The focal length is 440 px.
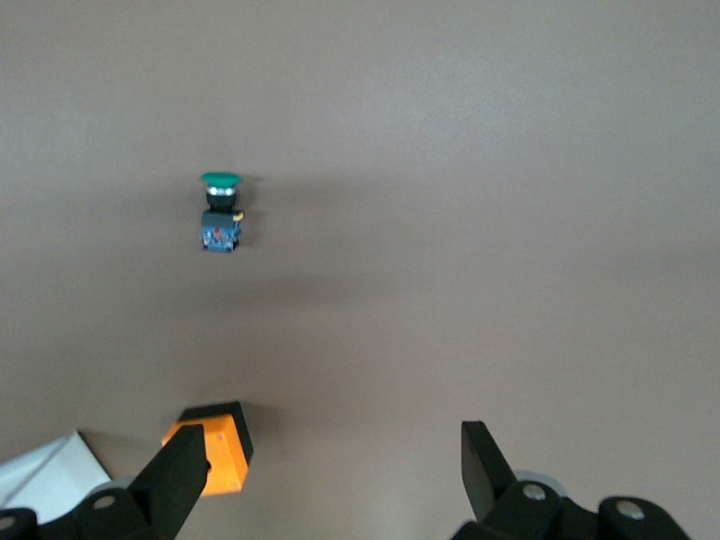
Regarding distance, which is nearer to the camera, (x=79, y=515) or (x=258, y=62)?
(x=79, y=515)

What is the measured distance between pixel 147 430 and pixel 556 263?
527mm

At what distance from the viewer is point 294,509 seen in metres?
0.571

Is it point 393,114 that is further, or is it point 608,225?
point 608,225

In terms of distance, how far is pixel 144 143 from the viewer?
0.446 metres

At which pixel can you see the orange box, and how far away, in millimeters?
(215, 451), 474 millimeters

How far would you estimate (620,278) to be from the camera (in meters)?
0.480

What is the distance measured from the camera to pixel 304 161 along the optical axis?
0.449 metres

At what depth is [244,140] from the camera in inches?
17.48

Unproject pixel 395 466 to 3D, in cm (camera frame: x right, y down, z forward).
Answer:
(4.2, 24.7, 55.1)

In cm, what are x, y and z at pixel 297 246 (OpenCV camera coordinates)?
(-7.1, -2.7, 47.5)

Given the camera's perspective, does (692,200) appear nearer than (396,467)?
Yes

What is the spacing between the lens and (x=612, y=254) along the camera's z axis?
0.472 meters

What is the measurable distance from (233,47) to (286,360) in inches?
13.25

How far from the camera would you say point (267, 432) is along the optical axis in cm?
53.9

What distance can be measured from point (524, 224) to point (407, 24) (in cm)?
23.3

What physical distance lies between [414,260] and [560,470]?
0.339 m

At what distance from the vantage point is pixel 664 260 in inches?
18.64
